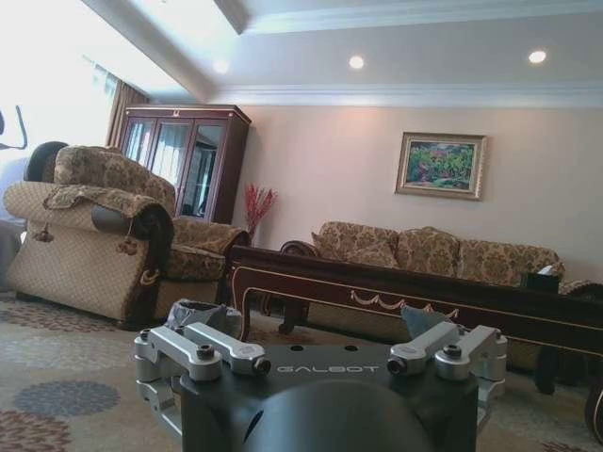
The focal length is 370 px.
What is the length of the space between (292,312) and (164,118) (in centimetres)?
305.4

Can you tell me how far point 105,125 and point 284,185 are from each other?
2349 millimetres

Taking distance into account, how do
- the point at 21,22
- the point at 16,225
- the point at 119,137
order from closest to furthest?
the point at 16,225 → the point at 21,22 → the point at 119,137

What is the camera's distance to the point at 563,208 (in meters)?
3.266

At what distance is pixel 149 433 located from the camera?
87.5cm

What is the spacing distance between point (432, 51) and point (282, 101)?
1.774 meters

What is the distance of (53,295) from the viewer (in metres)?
1.941

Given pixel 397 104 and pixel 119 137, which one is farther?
pixel 119 137

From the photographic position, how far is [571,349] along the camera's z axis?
1371 millimetres

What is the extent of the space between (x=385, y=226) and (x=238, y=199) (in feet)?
5.630

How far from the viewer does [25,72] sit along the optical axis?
3.582m

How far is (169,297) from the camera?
2057 mm

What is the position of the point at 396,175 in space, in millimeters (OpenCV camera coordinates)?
(1019, -545, 3795)

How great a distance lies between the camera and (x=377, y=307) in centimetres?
163.0

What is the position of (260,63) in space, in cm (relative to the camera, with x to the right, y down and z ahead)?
(-39.2, -177.3, 394.6)

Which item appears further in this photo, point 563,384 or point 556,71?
point 556,71

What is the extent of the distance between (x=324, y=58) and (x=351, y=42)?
0.400m

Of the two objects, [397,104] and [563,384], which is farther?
[397,104]

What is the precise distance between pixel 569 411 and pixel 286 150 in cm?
338.4

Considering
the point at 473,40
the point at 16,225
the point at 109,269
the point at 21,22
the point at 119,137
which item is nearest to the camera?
the point at 109,269

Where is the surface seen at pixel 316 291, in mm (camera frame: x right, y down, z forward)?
(89, 295, 1730)

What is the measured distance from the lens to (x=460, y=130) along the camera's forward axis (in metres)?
3.663

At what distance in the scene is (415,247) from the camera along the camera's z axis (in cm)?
334.1
